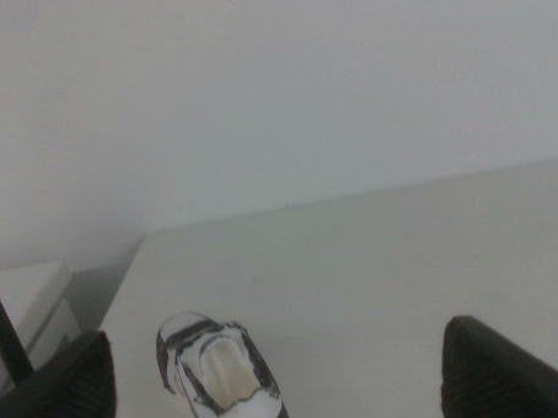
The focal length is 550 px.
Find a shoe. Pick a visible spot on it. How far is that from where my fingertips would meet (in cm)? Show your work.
Where the fingertips would meet: pixel (287, 357), depth ≈ 11.9 cm
Shoe: pixel (221, 387), depth ≈ 29.9 cm
Ahead = object depth − fingertip depth = 29.9 − 11.9 = 18.0 cm
Right of the fingertips ≈ -3.0 cm
Down from the fingertips ≈ 5.9 cm
Straight-line distance = √(ahead² + right² + down²) = √(18.0² + (-3.0)² + 5.9²) = 19.2 cm
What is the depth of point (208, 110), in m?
0.599
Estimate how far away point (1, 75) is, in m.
0.592
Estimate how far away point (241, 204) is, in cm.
64.6
